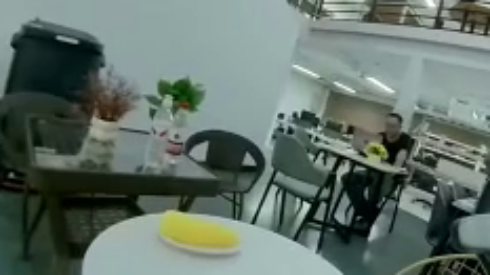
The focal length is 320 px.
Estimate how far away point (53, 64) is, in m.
1.621
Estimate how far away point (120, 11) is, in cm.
227.7
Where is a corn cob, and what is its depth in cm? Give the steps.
Position in the image: (202, 229)
Endpoints: (160, 221), (236, 246)
Apparent span = sqrt((236 - 160)^2 + (246 - 221)^2) = 80 px
True span ≈ 15.6 cm
Distance = focal length * true span / apparent span = 320 * 15.6 / 80 = 62.4 cm
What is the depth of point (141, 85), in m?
2.596
